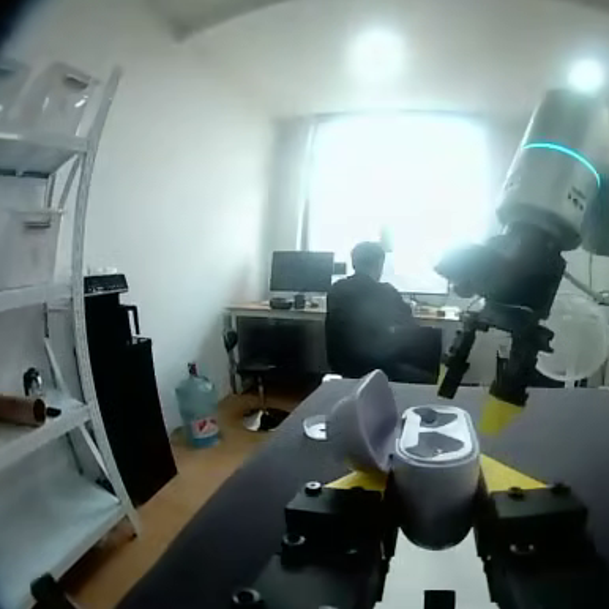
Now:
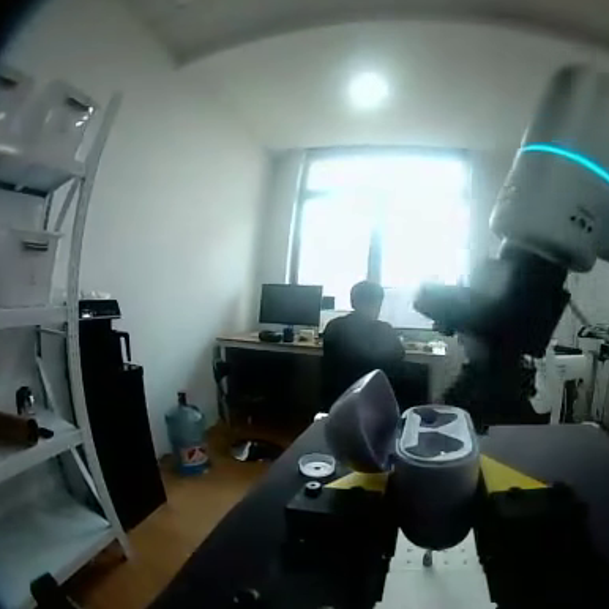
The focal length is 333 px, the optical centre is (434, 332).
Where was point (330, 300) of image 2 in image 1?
[342, 266]
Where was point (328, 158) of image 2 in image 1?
[338, 123]
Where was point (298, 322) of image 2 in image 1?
[310, 289]
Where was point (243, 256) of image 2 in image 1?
[253, 224]
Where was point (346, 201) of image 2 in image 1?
[356, 166]
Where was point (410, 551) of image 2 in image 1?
hidden
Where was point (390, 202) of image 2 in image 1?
[402, 167]
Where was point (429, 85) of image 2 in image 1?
[440, 49]
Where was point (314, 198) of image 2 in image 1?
[324, 163]
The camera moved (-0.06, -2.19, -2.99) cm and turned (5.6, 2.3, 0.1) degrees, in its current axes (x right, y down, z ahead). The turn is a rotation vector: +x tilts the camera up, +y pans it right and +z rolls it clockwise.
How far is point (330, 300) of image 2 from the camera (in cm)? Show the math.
Match in image 1: (342, 266)
Lens distortion: small
Without the rotation = (342, 266) rotated by (-5.6, -2.3, -0.1) degrees = (329, 299)
Parallax in x = 329 - 330 = -1 px, too small to triangulate
Estimated depth ~ 268.8 cm
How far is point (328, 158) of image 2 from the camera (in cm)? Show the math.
Match in image 1: (338, 123)
Lens distortion: too large to triangulate
Estimated depth ~ 275.3 cm
